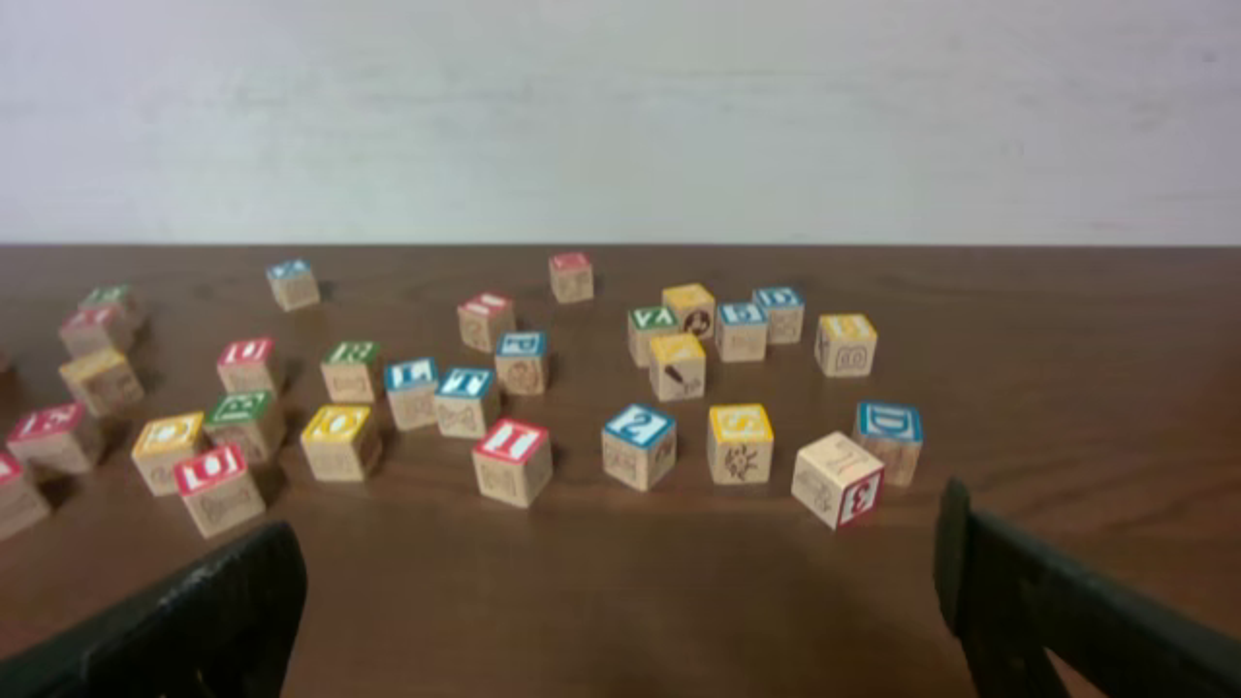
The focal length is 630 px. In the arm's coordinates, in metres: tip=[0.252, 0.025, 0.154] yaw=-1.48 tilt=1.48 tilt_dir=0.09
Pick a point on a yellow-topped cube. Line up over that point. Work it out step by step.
Yellow-topped cube: at (739, 435)
Where the gripper would land: below the picture
Offset right in the picture ≈ 0.057 m
Offset up in the picture ≈ 0.194 m
Picture right, in the arm's axes = (cos(yaw), sin(yaw)) = (cos(-1.48), sin(-1.48)) = (0.091, -0.996)
Picture up, in the arm's axes = (-sin(yaw), cos(yaw)) = (0.996, 0.091)
Move = offset right × picture right + offset up × picture up = 0.057 × (0.091, -0.996) + 0.194 × (0.996, 0.091) = (0.198, -0.039) m
Target = tip + move = (0.252, 0.025) + (0.198, -0.039) = (0.450, -0.014) m
Length of the move = √(0.198² + (-0.039)²) = 0.202 m
Already lined up (within 0.02 m)? 0.202 ≥ 0.02, so no
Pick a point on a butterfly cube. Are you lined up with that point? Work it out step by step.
Butterfly cube: at (838, 472)
Where the gripper would land: below the picture
Offset right in the picture ≈ 0.098 m
Offset up in the picture ≈ 0.164 m
Picture right, in the arm's axes = (cos(yaw), sin(yaw)) = (cos(-1.48), sin(-1.48)) = (0.091, -0.996)
Picture up, in the arm's axes = (-sin(yaw), cos(yaw)) = (0.996, 0.091)
Move = offset right × picture right + offset up × picture up = 0.098 × (0.091, -0.996) + 0.164 × (0.996, 0.091) = (0.172, -0.083) m
Target = tip + move = (0.252, 0.025) + (0.172, -0.083) = (0.424, -0.058) m
Length of the move = √(0.172² + (-0.083)²) = 0.191 m
Lined up (within 0.02 m)? 0.191 ≥ 0.02, so no
